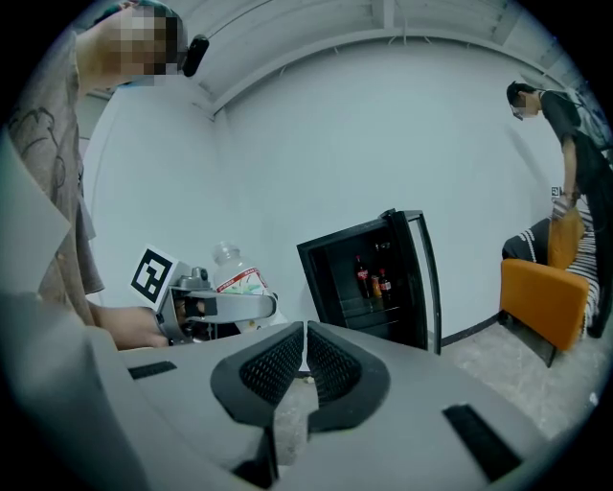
Q: In this image, which is closer: the bottle near [232, 274] or the spot at [223, 191]? Answer in a sentence.
A: The bottle near [232, 274] is closer to the camera.
Q: Taking depth into account, what's the distance between the spot at [285, 333] and the spot at [264, 273]? Tell me briefly.
A: Roughly 102.7cm.
Q: Range to the spot at [354, 291]? Tell me briefly.
A: Around 81.1cm.
Q: From where the camera stands, is the spot at [261, 353] or the spot at [227, 190] closer? Answer in a sentence.
A: The spot at [261, 353] is nearer the lens.
Q: So which is further, the spot at [285, 333] or the spot at [341, 140]? Tell me briefly.
A: The spot at [341, 140], by depth.
